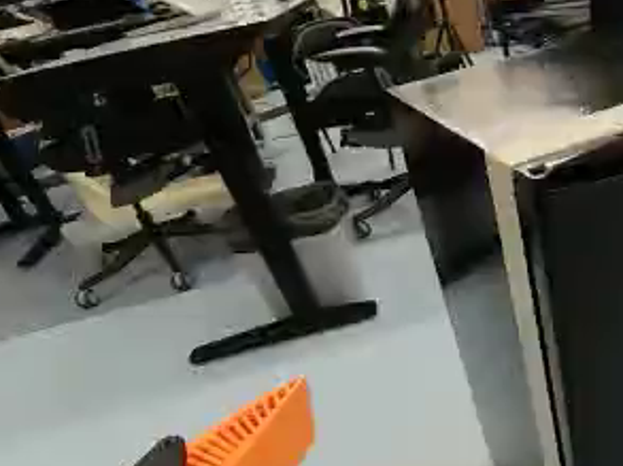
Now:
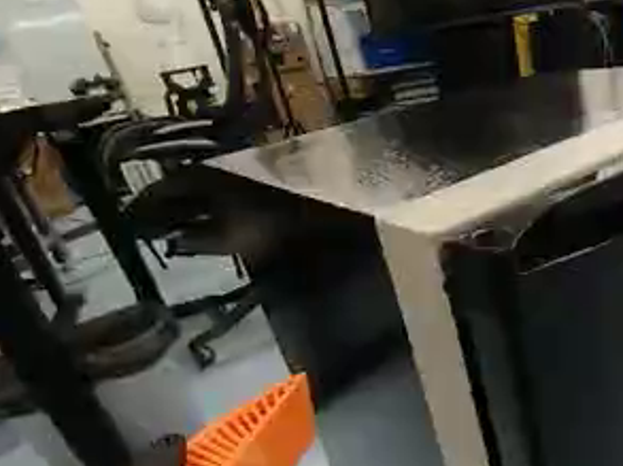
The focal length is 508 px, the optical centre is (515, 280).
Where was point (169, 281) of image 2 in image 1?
[339, 166]
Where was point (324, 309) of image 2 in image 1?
[455, 201]
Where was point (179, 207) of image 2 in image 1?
[352, 105]
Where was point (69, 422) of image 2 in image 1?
[274, 263]
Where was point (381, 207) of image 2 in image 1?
[489, 147]
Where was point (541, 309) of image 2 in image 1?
[559, 214]
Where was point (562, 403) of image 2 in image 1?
[570, 268]
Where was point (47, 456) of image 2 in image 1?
[257, 285]
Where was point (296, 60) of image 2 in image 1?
out of view
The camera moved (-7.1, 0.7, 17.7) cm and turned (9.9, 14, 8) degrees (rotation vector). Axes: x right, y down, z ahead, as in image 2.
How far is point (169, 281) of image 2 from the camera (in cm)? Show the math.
Same point in image 1: (339, 166)
Lens distortion: small
With the camera's turn undone = (339, 166) rotated by (-9.9, -14, -8) degrees = (179, 284)
Shift in x = 179 - 169 = 10 px
Pixels from centre = 179 - 515 = -336 px
Depth = (focal length × move right - pixels from centre × move ahead) / shift = (508 × (-7.1) - (-336) × 17.7) / 10 = (-3606.8 - (-5947.2)) / 10 = 2340.4 / 10 = 234.0 cm
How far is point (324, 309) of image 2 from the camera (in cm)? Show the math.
Same point in image 1: (455, 201)
Lens distortion: small
With the camera's turn undone = (455, 201) rotated by (-9.9, -14, -8) degrees = (319, 306)
Shift in x = 319 - 324 = -5 px, too small to triangulate
Depth ≈ 35.3 cm
